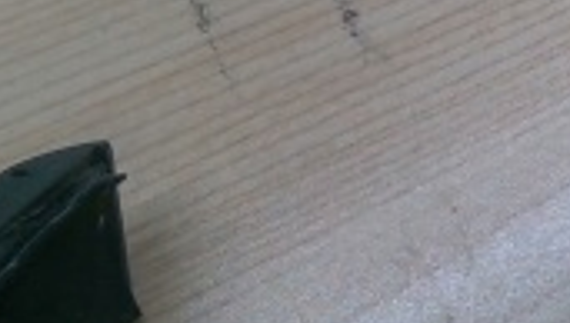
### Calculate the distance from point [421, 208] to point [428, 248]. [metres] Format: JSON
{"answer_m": 0.006}

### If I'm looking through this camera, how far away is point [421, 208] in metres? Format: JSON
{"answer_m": 0.102}

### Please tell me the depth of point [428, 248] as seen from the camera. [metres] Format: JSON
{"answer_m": 0.100}

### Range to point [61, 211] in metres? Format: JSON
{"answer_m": 0.077}

